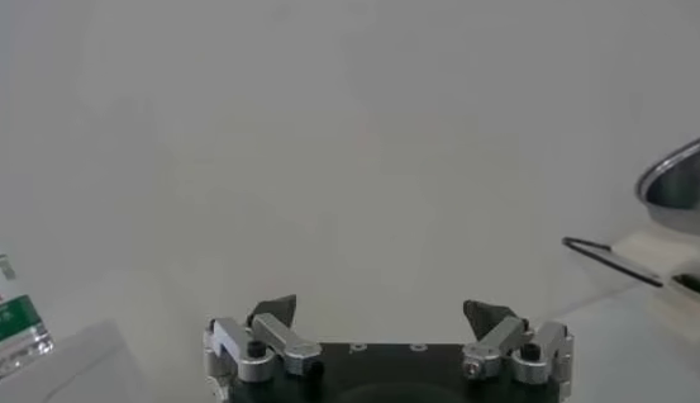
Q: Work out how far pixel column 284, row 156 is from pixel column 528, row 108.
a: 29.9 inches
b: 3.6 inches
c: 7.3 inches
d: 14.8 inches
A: d
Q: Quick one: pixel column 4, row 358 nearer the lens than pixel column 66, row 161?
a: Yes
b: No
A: a
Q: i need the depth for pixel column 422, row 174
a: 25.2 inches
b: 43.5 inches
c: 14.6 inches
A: a
